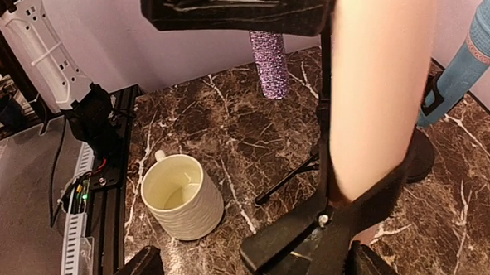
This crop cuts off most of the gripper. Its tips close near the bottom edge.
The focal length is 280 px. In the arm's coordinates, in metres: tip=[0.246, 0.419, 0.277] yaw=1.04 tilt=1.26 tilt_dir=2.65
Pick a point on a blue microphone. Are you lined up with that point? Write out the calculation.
Blue microphone: pixel (489, 45)
Spot straight below the gripper: (255, 262)
Gap right in the image ≈ 0.188 m
Gap up in the image ≈ 0.129 m
Image right, in the arm's axes = (cos(yaw), sin(yaw)) = (cos(1.04), sin(1.04)) = (0.506, 0.862)
Image up, in the arm's axes = (-sin(yaw), cos(yaw)) = (-0.862, 0.506)
Move = gap right × image right + gap up × image up = 0.188 × (0.506, 0.862) + 0.129 × (-0.862, 0.506) = (-0.016, 0.227) m
Target = tip + move = (0.246, 0.419) + (-0.016, 0.227) = (0.230, 0.646) m
Distance to move = √((-0.016)² + 0.227²) = 0.228 m
Lined up (within 0.02 m)? 0.228 ≥ 0.02, so no
